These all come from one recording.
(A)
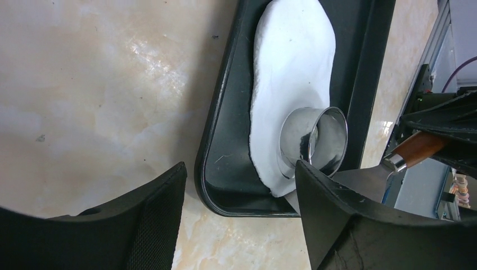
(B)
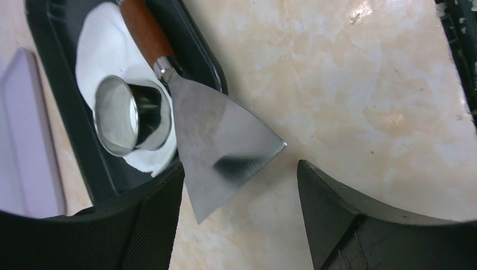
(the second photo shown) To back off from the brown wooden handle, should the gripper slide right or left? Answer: Right.
